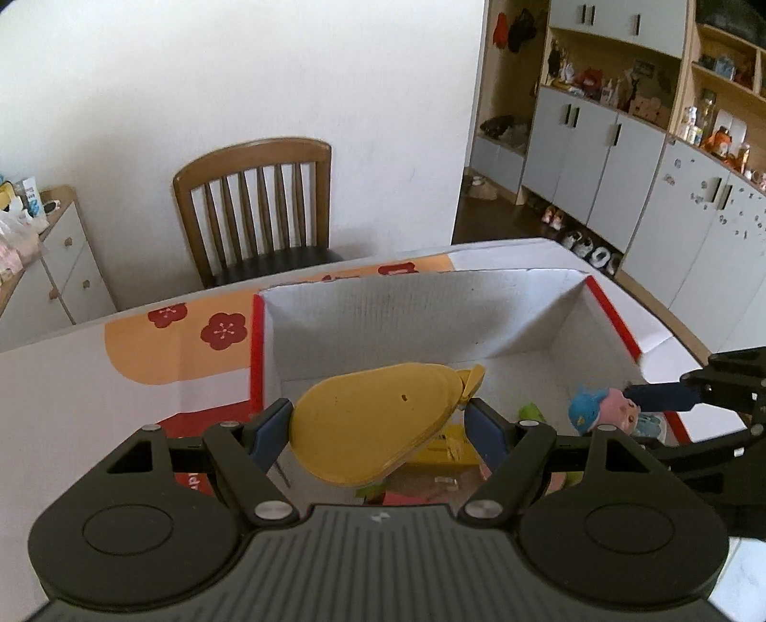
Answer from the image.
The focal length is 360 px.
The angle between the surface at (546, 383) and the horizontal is 3°.
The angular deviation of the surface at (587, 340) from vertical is 3°.
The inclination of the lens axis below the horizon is 43°.
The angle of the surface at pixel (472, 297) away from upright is 2°.
